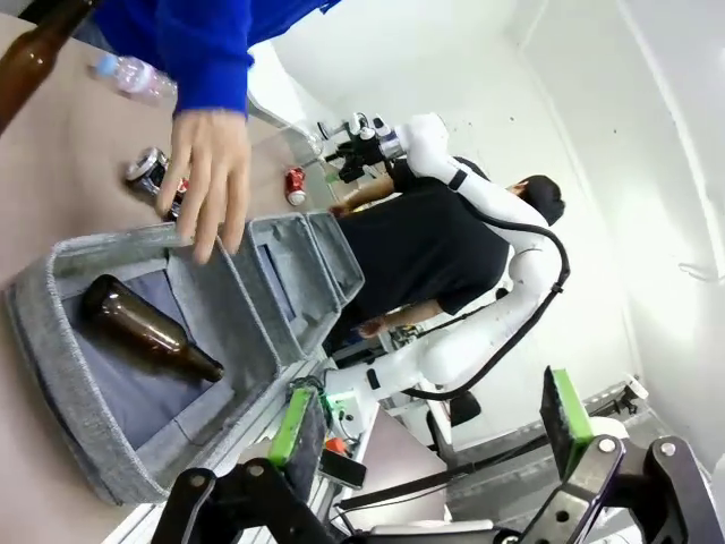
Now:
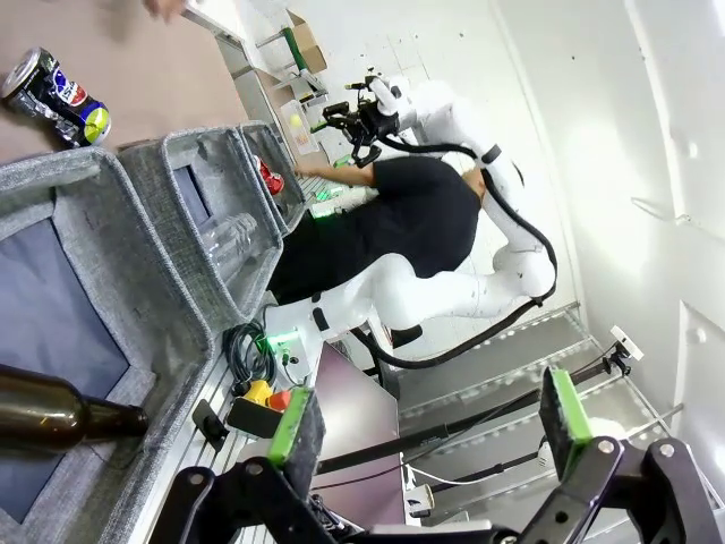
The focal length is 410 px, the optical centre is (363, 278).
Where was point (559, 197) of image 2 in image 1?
[614, 272]
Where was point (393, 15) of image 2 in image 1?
[447, 104]
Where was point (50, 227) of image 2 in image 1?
[164, 276]
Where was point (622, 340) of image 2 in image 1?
[629, 383]
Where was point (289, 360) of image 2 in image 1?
[345, 417]
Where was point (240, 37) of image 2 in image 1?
[306, 132]
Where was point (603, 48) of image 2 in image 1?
[639, 118]
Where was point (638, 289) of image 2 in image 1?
[691, 355]
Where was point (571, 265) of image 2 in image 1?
[629, 340]
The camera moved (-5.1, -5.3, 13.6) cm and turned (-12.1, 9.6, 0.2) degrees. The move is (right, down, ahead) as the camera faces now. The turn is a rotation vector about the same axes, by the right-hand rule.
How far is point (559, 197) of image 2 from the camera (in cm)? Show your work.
In image 1: (614, 272)
Lens distortion: too large to triangulate
Depth ≈ 324.3 cm
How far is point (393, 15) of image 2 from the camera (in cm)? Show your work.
In image 1: (447, 104)
Lens distortion: too large to triangulate
Depth ≈ 283.6 cm
